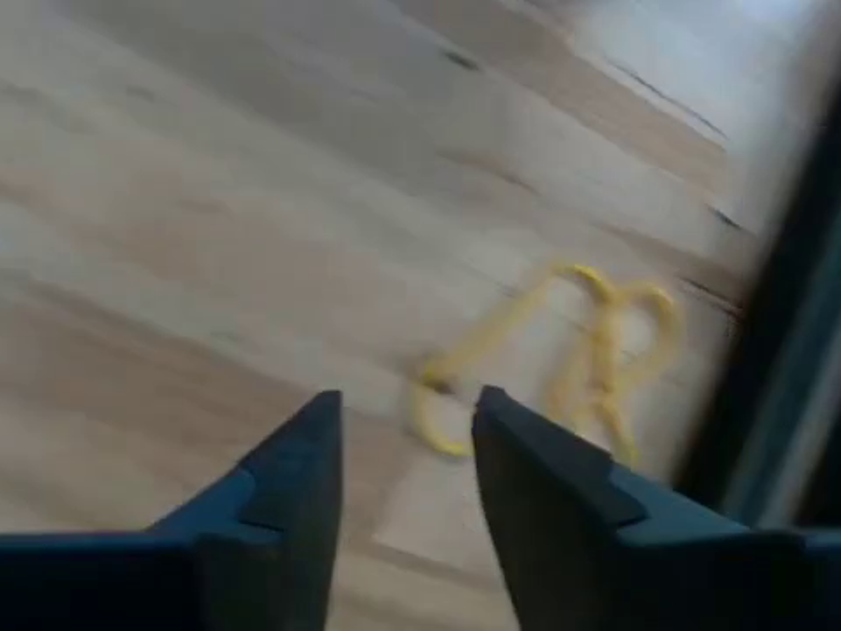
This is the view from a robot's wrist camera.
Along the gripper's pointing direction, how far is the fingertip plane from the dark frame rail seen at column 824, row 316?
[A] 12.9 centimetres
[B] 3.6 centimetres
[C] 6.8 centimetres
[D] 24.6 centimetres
[C]
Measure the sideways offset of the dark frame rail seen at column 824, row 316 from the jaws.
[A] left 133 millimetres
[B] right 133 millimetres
[B]
